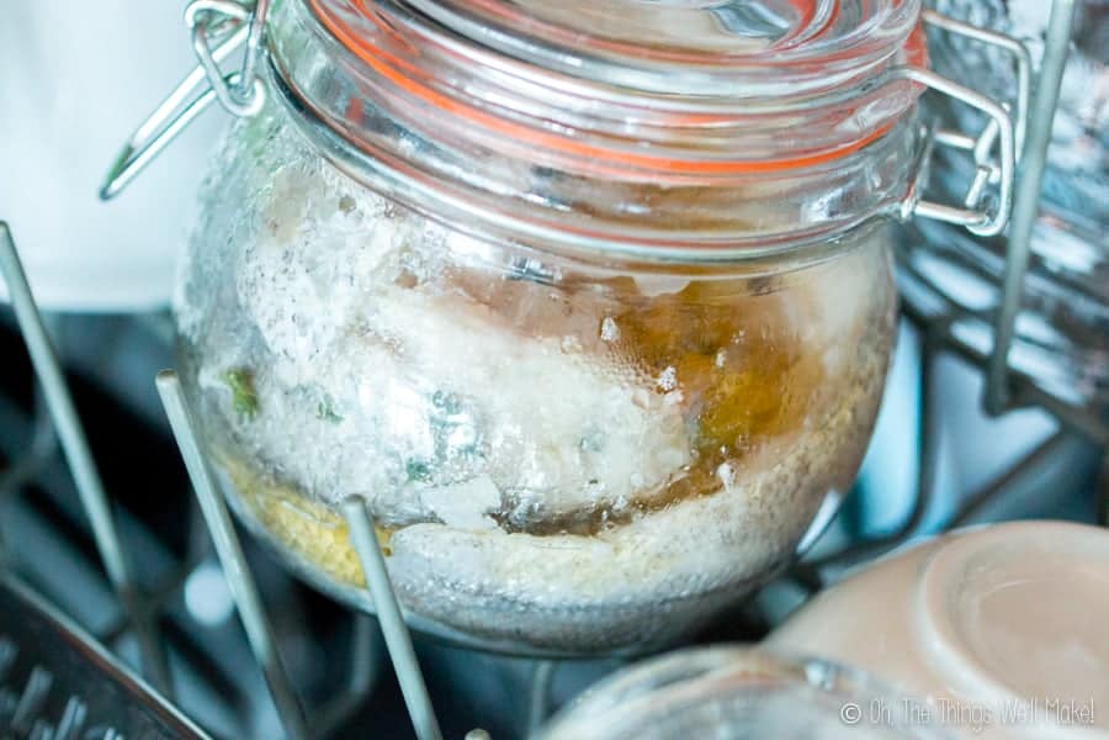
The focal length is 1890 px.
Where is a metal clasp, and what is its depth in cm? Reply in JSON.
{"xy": [979, 143], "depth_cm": 30.4}
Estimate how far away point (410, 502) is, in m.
0.29
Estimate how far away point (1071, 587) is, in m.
0.29
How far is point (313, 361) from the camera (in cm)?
29.4
